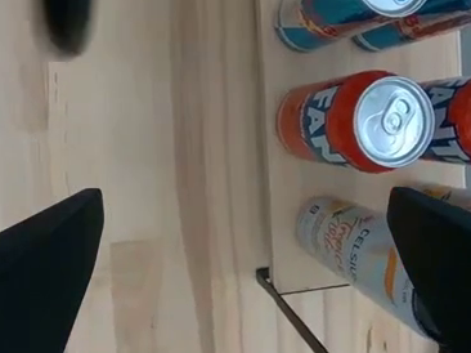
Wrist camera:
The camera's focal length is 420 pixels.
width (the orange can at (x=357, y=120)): 0.058 m
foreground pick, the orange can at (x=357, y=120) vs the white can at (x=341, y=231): the orange can
